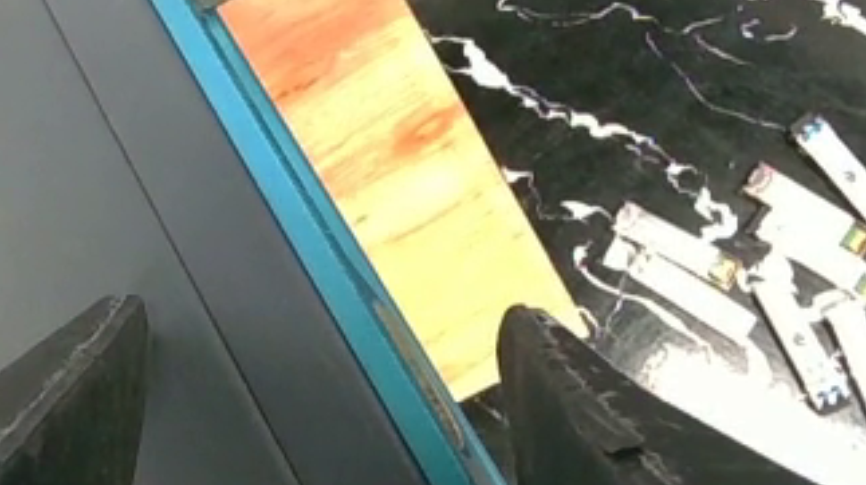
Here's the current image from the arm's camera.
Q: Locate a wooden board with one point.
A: 403,162
